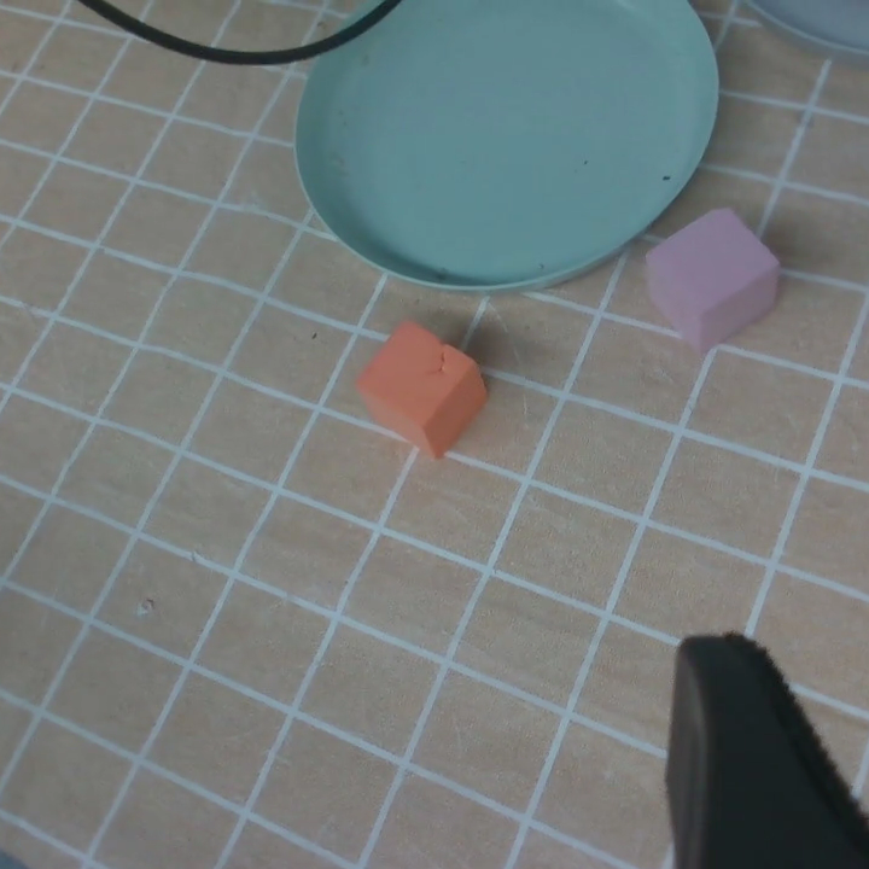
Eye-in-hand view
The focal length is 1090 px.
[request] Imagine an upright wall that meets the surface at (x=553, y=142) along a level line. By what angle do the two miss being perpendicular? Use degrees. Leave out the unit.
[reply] 0
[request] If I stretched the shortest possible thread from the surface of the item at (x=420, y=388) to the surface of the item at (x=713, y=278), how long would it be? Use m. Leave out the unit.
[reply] 0.074
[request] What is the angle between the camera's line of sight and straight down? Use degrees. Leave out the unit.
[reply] 27
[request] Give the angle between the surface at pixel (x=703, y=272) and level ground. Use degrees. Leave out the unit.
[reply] 0
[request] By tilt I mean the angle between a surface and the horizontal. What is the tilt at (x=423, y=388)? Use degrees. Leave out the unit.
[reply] 3
